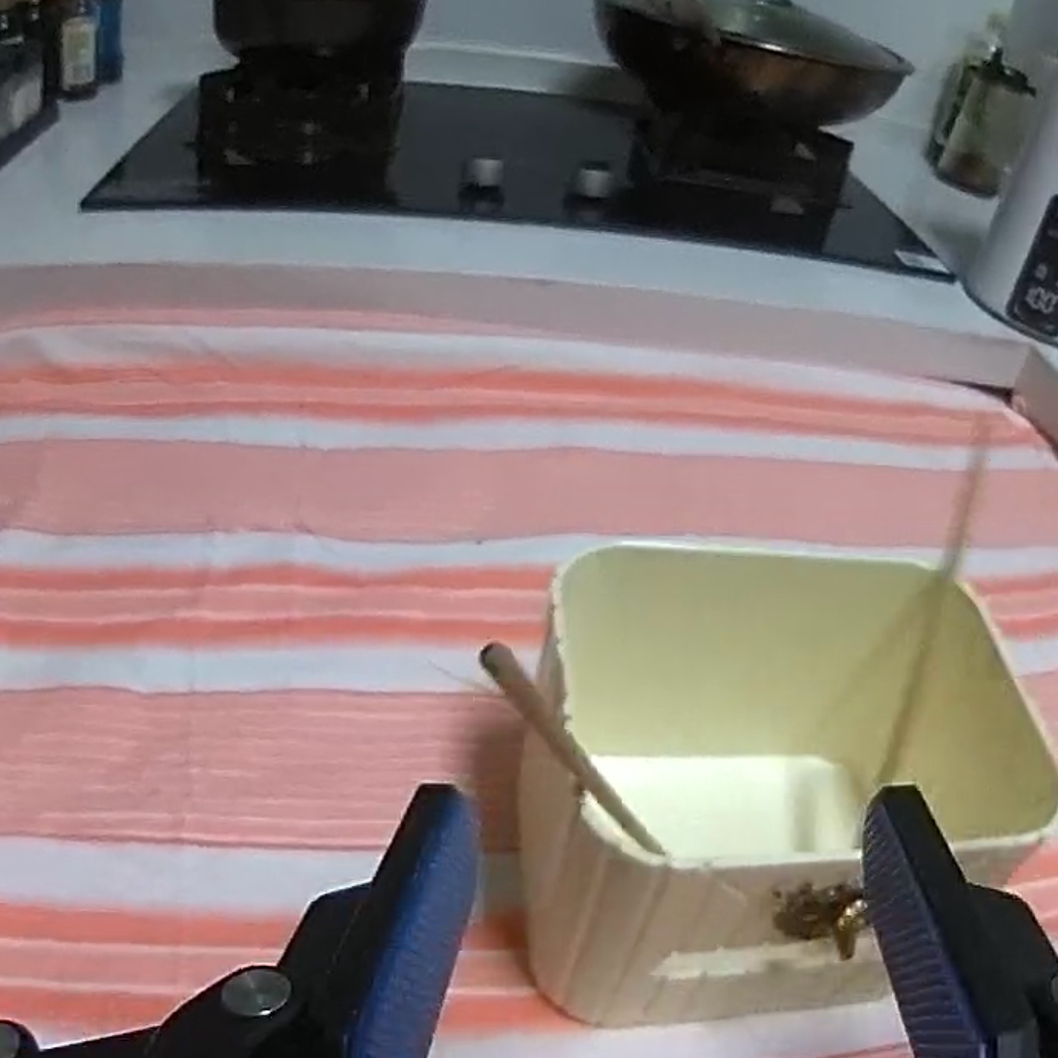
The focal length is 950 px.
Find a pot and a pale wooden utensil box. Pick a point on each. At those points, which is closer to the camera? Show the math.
Pot: at (751, 52), depth: about 70.8 cm
Pale wooden utensil box: at (734, 690), depth: about 38.6 cm
Depths: 38.6 < 70.8
Answer: pale wooden utensil box
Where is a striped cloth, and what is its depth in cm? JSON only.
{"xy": [103, 668], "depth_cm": 37.9}
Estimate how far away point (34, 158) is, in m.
0.673
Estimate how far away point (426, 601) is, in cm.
45.7
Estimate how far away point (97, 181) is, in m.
0.650
